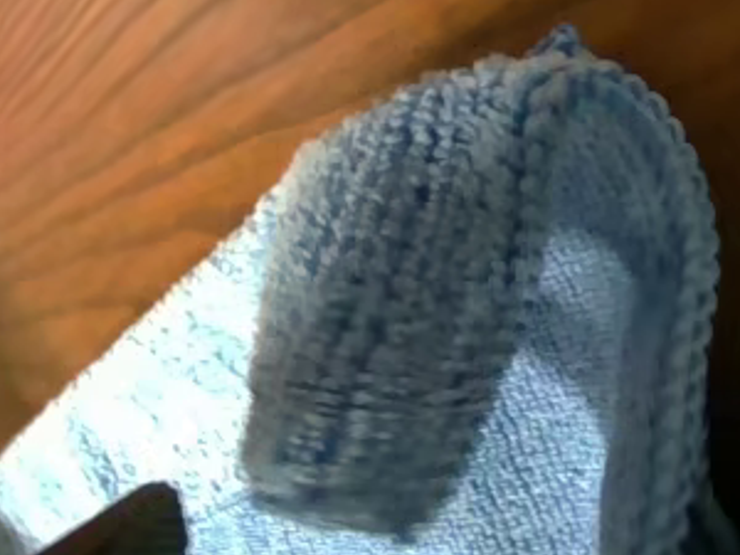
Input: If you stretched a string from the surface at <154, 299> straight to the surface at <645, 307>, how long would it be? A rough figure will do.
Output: about 6 inches
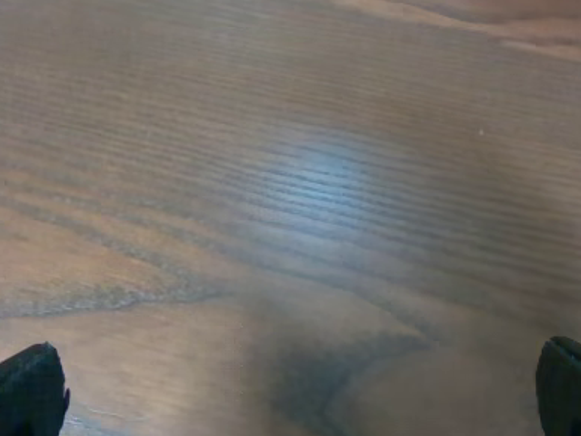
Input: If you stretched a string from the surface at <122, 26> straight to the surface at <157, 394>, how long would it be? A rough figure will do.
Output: about 8 inches
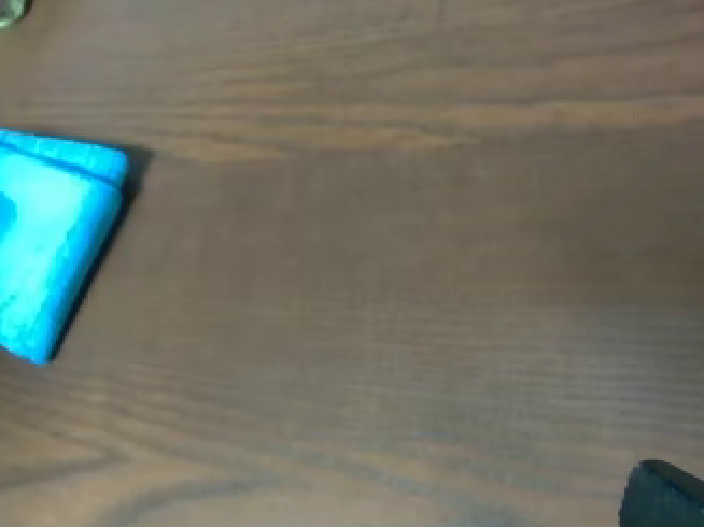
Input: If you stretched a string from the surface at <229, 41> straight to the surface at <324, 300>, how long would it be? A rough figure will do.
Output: about 8 inches
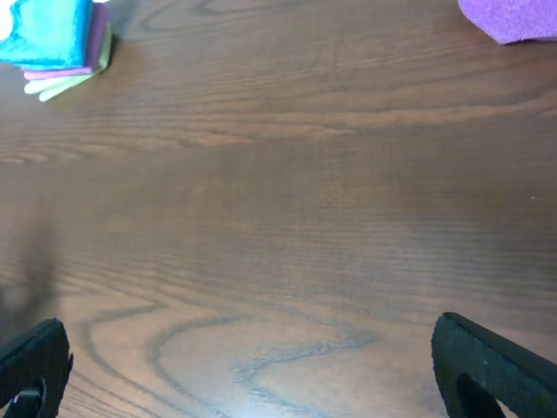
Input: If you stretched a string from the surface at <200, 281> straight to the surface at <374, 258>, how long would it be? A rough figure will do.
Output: about 6 inches
